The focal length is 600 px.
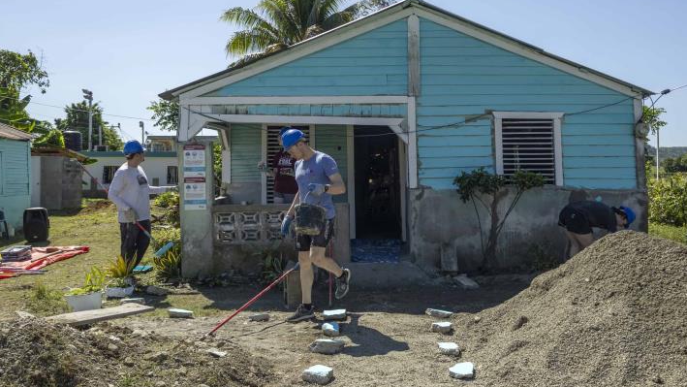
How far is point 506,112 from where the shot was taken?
9609mm

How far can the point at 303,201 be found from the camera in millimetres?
6323

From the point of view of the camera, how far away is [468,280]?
29.1 feet

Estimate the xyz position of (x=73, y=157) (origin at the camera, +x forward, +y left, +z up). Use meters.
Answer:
(25.17, 11.12, 1.47)

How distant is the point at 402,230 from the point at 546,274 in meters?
5.75

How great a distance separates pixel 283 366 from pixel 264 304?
2751mm

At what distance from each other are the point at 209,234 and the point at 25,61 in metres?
36.8

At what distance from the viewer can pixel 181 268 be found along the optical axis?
29.8 feet

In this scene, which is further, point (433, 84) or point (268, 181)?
point (268, 181)

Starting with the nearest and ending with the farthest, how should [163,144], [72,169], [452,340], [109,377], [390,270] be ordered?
[109,377] → [452,340] → [390,270] → [72,169] → [163,144]

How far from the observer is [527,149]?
973cm

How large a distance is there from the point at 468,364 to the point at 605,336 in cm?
104

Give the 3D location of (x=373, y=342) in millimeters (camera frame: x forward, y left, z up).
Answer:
(5574, -279, -1382)

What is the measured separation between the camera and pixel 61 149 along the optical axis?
78.5 feet

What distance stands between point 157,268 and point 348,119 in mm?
3712

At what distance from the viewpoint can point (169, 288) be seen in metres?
8.62

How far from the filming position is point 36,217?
1443cm

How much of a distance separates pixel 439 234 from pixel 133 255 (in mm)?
4569

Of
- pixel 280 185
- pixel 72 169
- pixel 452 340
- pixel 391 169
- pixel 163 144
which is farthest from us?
pixel 163 144

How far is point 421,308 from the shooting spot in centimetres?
740

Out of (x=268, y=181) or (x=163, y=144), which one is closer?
(x=268, y=181)

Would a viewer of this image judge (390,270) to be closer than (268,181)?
Yes

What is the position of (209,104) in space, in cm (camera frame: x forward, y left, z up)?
(938, 205, 137)
